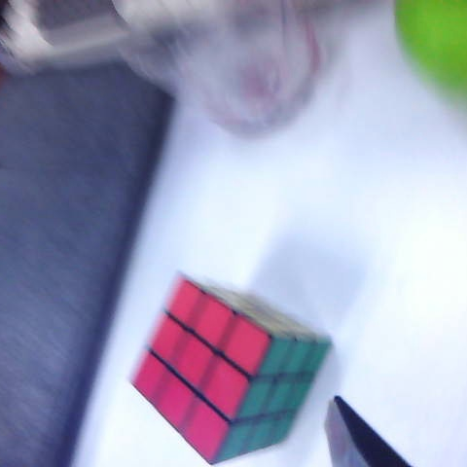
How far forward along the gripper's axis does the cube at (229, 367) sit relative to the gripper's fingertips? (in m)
0.066 m
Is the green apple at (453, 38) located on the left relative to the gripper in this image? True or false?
False
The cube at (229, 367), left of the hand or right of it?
Right
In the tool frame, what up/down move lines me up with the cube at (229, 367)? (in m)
Down: 0.063 m
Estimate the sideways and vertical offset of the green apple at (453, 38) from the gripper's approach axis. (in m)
Right: 0.098 m / up: 0.058 m
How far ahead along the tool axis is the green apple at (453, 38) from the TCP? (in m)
0.112 m
